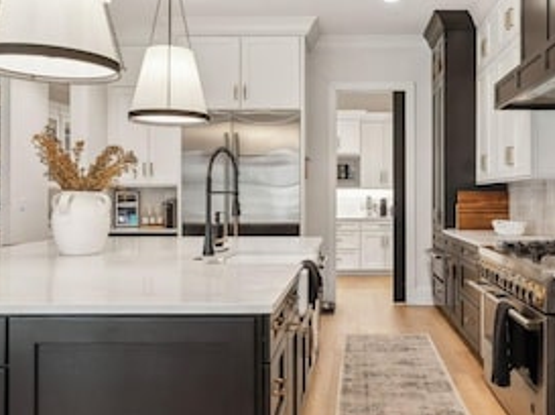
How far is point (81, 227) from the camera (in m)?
2.934
